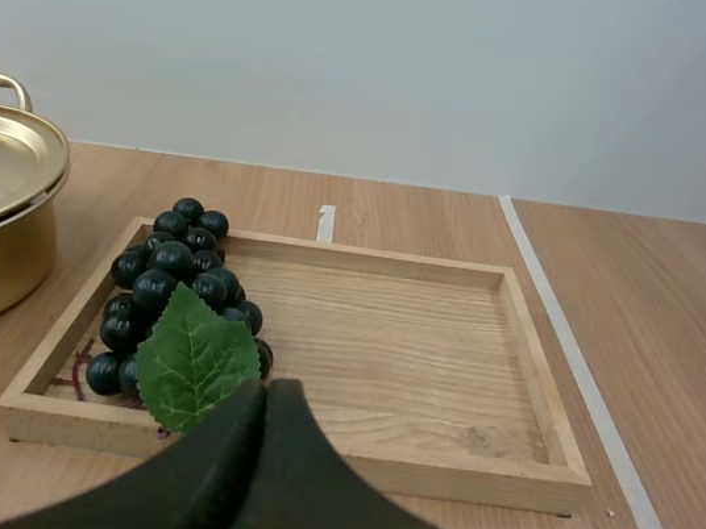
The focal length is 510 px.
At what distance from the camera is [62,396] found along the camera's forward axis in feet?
0.78

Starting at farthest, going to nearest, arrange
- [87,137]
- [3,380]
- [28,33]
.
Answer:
1. [87,137]
2. [28,33]
3. [3,380]

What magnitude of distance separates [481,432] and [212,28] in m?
0.36

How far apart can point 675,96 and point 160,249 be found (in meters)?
0.43

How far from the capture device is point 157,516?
0.174ft

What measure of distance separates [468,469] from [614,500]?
82mm

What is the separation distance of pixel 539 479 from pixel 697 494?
9.7 cm

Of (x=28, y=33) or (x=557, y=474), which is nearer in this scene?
(x=557, y=474)

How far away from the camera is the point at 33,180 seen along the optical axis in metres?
0.27

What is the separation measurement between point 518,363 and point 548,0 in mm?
281

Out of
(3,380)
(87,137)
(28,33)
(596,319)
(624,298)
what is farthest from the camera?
(87,137)

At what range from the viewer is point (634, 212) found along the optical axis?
501 millimetres

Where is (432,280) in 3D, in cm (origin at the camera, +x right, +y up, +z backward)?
(5.4, -1.1, -35.3)

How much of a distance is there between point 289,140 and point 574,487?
1.171 feet

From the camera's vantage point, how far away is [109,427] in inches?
8.55

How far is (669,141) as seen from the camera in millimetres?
459

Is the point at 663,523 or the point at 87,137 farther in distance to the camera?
the point at 87,137

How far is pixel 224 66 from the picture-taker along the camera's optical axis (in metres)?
0.43

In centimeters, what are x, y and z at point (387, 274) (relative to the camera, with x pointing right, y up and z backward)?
(2.3, -0.7, -35.1)

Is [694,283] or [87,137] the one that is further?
[87,137]

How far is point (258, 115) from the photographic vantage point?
453 mm

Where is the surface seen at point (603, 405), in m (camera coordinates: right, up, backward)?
(0.143, -0.081, -0.296)

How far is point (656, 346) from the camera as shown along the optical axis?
34.5cm
